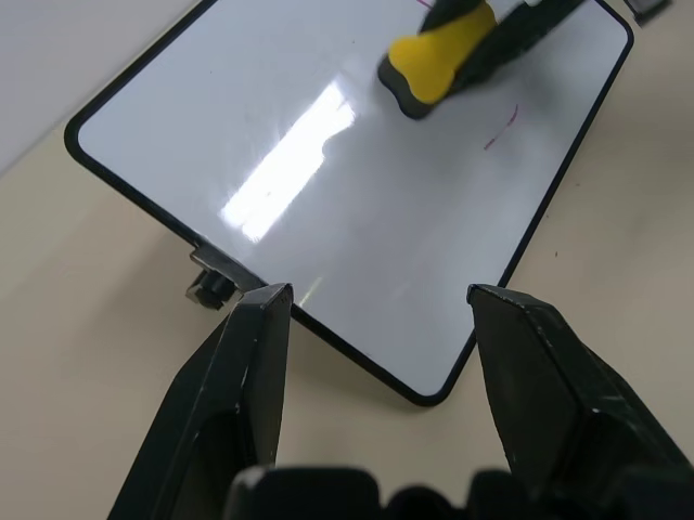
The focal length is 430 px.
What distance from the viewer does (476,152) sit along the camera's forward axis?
8.36 inches

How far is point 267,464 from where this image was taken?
0.071 m

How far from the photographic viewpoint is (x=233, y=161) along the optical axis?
0.567 feet

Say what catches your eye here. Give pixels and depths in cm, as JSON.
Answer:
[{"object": "small black knob", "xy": [213, 286], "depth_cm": 16.0}]

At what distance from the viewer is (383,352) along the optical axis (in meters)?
0.181

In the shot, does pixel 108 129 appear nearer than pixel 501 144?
Yes

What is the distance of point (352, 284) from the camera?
182 millimetres

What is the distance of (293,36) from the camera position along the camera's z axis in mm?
194

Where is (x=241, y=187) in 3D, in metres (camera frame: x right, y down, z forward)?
(-0.043, -0.030, 0.172)

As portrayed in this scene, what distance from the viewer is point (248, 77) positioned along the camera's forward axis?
182 mm

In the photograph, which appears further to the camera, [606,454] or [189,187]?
[189,187]

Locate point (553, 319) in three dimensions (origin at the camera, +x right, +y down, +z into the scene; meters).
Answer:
(0.036, 0.010, 0.075)

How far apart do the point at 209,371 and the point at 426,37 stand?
0.188 m

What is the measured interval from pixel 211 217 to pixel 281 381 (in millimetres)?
98

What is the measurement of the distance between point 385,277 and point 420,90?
8.8cm

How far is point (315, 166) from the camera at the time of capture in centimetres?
18.5
